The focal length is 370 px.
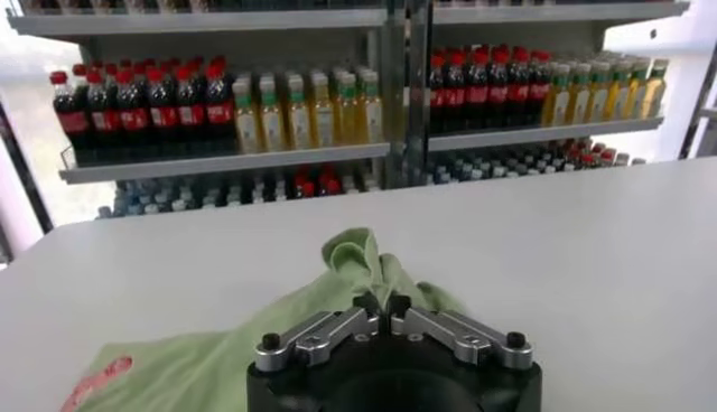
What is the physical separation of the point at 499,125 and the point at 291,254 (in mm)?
975

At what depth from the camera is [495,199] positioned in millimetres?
549

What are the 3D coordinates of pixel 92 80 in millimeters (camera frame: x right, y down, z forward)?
(-679, -336, 933)

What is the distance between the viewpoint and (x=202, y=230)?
1.597 feet

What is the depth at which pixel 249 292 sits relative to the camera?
0.371 metres

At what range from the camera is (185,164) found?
0.999 metres

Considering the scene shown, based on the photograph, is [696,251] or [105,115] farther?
[105,115]

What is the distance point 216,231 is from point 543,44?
1505 millimetres

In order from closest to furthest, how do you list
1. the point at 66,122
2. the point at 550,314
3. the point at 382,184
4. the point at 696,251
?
the point at 550,314 < the point at 696,251 < the point at 66,122 < the point at 382,184

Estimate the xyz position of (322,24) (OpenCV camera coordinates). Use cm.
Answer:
(-9.5, -48.9, 95.9)

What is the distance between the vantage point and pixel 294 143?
42.04 inches

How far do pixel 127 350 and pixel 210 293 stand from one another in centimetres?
8.9

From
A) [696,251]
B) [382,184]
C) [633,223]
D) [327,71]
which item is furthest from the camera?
[382,184]

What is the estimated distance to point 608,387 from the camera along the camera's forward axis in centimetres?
26.3

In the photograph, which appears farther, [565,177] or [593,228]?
[565,177]

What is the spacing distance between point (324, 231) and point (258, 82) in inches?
30.76

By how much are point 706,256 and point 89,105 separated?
4.045 ft

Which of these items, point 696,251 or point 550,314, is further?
point 696,251

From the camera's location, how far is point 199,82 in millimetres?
976

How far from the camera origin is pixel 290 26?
0.952 metres

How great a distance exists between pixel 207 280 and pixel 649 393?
391mm

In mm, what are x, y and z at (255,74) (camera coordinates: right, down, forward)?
(-339, -454, 1216)

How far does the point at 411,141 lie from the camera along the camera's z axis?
1.008 metres
